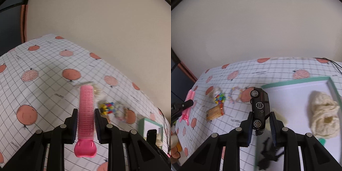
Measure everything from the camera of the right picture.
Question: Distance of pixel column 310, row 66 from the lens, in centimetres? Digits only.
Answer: 26.4

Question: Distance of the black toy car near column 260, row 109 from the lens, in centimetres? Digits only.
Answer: 10.9

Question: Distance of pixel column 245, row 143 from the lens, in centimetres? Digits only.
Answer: 6.1

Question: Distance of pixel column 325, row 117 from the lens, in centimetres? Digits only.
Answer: 12.3

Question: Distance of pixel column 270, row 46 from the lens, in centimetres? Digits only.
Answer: 38.5

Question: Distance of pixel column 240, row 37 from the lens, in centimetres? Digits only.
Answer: 40.2

